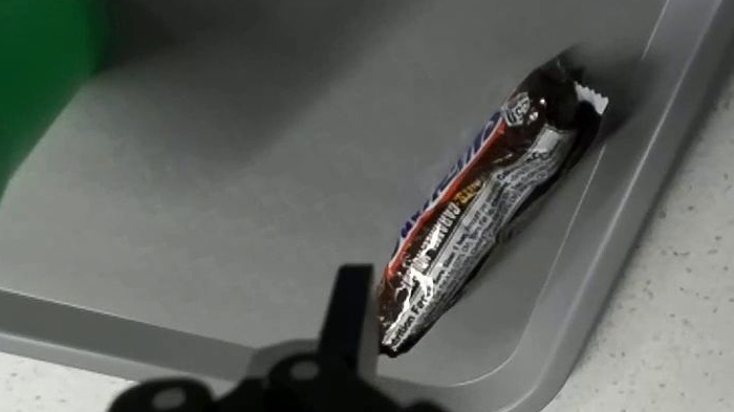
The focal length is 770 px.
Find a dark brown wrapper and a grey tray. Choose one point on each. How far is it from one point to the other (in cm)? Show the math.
Dark brown wrapper: at (484, 203), depth ≈ 26.7 cm
Grey tray: at (616, 224), depth ≈ 28.2 cm
Difference across the image ≈ 5.0 cm
Depth difference = 28.2 - 26.7 = 1.5 cm
Total distance = √(difference across the image² + depth difference²) = √(5.0² + 1.5²) = 5.2 cm
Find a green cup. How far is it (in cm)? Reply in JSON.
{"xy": [2, 25], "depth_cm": 17.4}
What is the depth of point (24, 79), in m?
0.180
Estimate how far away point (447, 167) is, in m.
0.277
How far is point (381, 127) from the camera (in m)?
0.270
